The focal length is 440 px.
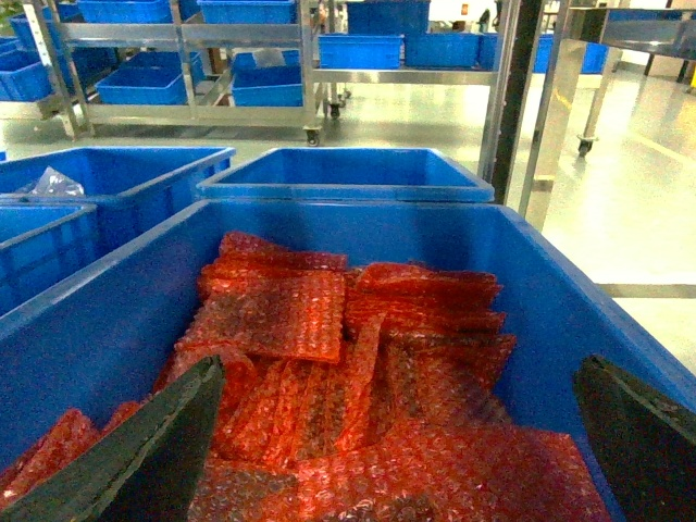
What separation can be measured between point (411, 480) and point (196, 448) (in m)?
0.167

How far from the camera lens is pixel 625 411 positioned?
85 millimetres

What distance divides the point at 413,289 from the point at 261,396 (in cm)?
18.3

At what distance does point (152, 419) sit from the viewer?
75 mm

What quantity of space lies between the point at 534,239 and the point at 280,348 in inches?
9.47

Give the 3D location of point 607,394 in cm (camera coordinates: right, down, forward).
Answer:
(5.2, 2.6, 9.0)

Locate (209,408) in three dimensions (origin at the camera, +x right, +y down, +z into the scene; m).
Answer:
(-0.030, 0.029, 0.091)

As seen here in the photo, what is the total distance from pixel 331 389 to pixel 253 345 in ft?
0.253

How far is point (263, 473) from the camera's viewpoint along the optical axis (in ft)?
0.780

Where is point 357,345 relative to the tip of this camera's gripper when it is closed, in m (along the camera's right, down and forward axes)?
(-0.007, 0.038, 0.259)

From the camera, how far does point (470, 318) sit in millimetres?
410

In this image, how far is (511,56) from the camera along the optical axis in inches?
26.39

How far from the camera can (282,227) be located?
505mm

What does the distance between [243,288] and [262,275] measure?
2.6 cm

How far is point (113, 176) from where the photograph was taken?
96.5cm

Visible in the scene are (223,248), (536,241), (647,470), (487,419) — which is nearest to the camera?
(647,470)

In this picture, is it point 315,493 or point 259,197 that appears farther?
point 259,197

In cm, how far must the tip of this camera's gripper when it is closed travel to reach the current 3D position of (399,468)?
15.4

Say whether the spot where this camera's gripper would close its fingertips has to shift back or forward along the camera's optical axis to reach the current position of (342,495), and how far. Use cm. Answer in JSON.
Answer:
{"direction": "forward", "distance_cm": 12.0}

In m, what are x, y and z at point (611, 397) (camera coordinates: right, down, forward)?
(0.052, 0.026, 0.089)

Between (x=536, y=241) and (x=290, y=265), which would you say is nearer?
(x=536, y=241)

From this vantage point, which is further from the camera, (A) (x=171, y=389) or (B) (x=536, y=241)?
(B) (x=536, y=241)

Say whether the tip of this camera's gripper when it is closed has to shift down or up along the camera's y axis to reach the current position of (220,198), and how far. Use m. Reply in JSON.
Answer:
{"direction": "up", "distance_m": 0.107}

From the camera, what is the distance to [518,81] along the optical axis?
0.687 metres

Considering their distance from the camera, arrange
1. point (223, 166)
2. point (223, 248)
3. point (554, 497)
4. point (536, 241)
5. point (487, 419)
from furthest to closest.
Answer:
point (223, 166)
point (223, 248)
point (536, 241)
point (487, 419)
point (554, 497)

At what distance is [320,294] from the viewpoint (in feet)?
1.341

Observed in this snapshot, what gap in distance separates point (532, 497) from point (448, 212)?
1.101 ft
